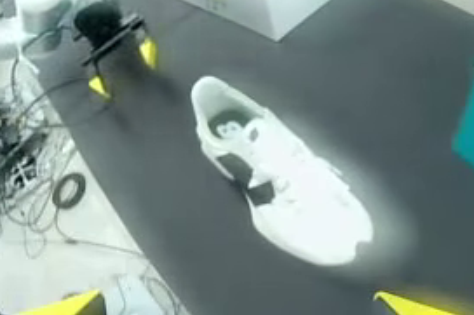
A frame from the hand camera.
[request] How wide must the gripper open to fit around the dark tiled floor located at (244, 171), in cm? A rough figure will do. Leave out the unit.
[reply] dark tiled floor not found
